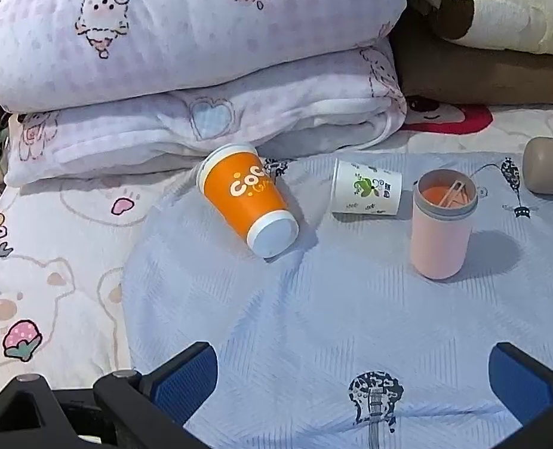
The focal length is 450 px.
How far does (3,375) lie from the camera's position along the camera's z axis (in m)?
0.47

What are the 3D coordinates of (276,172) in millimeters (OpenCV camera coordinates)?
(0, -72, 618)

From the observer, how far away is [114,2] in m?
0.51

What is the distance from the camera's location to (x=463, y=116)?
69.2 cm

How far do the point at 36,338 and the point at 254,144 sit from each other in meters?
0.40

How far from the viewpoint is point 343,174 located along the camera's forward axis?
50.5 cm

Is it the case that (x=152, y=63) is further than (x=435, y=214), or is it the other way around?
(x=152, y=63)

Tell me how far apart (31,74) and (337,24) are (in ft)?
1.40

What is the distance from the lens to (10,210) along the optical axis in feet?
2.22

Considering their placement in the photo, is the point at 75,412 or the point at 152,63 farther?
the point at 152,63

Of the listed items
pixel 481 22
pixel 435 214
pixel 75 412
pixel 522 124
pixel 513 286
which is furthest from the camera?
pixel 522 124

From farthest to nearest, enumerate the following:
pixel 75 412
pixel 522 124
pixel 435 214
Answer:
pixel 522 124
pixel 435 214
pixel 75 412

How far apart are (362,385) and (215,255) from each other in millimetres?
238

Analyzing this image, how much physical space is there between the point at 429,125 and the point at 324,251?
1.049ft

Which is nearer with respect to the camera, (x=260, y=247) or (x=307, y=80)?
(x=260, y=247)

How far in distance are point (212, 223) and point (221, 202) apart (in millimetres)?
56

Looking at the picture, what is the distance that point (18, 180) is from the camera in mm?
661

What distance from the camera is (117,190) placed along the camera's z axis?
2.234 ft

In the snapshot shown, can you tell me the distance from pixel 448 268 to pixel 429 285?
0.03 metres

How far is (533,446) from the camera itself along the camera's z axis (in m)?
0.06

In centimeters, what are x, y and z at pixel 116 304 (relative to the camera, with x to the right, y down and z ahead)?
(-20.1, 9.5, 52.4)

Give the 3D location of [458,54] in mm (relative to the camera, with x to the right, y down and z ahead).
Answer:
(288, -285, 650)

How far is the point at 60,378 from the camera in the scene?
458 mm
